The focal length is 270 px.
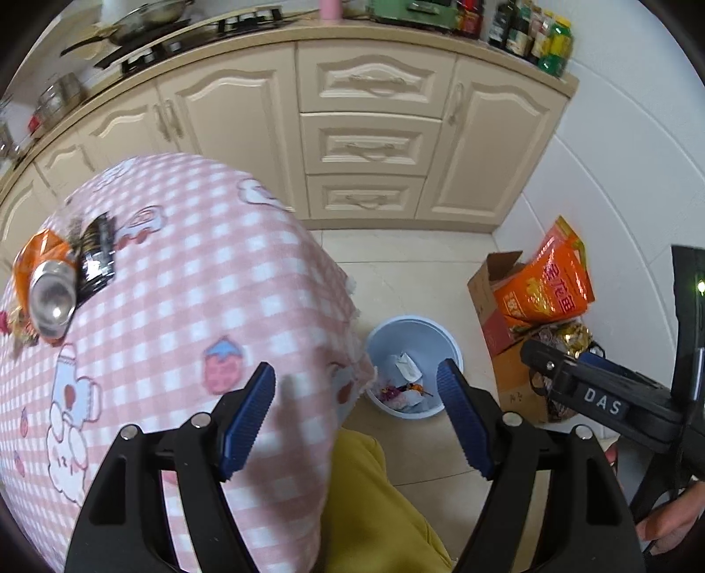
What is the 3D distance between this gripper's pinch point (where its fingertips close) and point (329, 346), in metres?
0.034

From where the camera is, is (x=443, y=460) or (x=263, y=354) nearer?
(x=263, y=354)

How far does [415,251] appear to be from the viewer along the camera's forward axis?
3.468 feet

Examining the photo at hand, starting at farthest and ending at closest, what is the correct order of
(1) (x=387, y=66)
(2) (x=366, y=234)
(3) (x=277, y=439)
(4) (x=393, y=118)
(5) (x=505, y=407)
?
(2) (x=366, y=234)
(5) (x=505, y=407)
(4) (x=393, y=118)
(1) (x=387, y=66)
(3) (x=277, y=439)

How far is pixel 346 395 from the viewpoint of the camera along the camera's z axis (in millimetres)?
204

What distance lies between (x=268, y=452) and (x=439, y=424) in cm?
79.1

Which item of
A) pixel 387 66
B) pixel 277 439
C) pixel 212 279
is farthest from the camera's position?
pixel 387 66

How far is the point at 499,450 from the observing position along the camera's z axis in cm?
6.2

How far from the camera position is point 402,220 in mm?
1034

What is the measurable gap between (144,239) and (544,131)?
3.390ft

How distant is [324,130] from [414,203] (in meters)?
0.439

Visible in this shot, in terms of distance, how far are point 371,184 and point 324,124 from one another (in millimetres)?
273

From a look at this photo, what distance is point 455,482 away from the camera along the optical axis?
2.193 feet

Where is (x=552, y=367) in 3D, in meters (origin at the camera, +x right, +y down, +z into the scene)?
(0.113, 0.041, 0.121)

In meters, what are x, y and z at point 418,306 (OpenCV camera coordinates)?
(0.226, 0.040, 0.949)

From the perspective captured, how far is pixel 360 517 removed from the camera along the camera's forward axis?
23.9cm

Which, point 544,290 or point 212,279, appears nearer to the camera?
point 212,279

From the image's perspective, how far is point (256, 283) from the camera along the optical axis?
0.155 meters

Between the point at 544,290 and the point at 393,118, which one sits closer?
the point at 393,118

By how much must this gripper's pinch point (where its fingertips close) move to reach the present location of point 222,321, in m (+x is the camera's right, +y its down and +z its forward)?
(-0.076, -0.020, 0.012)

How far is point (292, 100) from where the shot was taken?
1.859 ft

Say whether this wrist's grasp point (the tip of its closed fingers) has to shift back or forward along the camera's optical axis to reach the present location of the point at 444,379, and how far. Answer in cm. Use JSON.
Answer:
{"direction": "back", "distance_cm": 2.3}

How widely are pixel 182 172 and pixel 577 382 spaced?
0.344m

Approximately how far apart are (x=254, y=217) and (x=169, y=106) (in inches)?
28.49

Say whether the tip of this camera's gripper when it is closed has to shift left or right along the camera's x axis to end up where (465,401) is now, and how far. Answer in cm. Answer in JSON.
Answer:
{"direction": "right", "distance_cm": 3.9}

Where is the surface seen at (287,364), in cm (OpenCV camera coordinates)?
(-3.5, 3.5, 13.4)

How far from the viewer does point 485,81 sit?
1.633 ft
